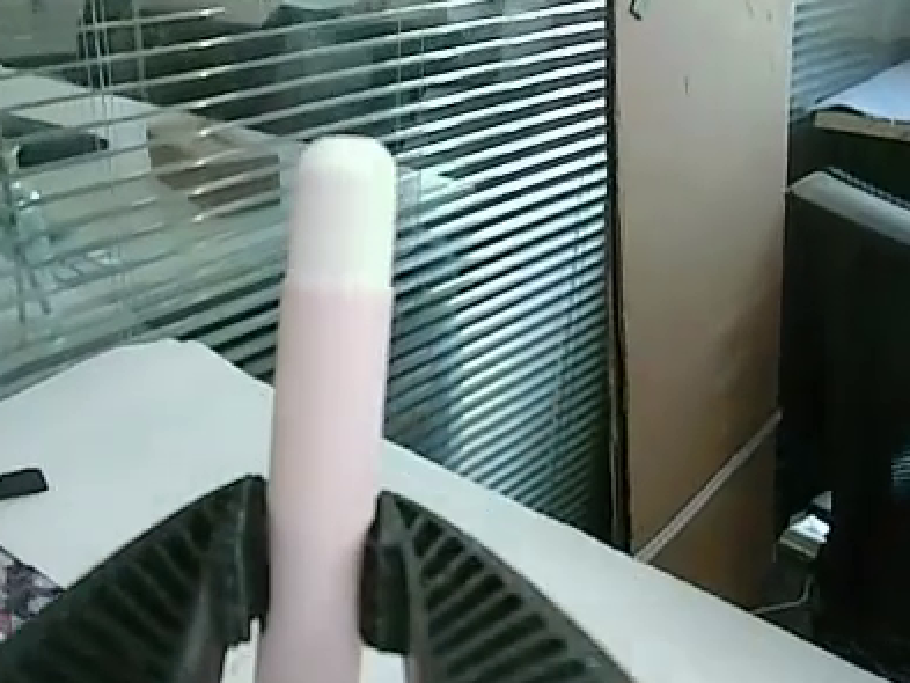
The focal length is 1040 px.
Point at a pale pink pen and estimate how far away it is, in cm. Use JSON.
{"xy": [343, 214], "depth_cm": 12.1}
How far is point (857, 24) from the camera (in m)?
1.442
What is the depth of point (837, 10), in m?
1.383
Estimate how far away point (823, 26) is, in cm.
136.7
